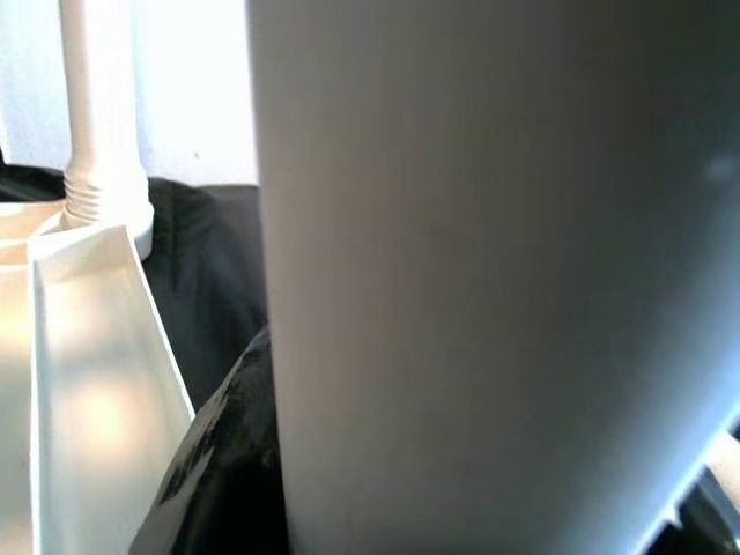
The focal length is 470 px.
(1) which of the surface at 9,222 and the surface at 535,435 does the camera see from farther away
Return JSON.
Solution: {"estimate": "surface at 9,222"}
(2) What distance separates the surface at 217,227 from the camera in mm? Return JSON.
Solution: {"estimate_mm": 351}
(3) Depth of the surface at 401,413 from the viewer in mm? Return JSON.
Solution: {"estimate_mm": 59}
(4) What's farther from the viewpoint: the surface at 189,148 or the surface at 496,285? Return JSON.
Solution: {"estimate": "surface at 189,148"}
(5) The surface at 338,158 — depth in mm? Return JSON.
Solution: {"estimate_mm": 51}
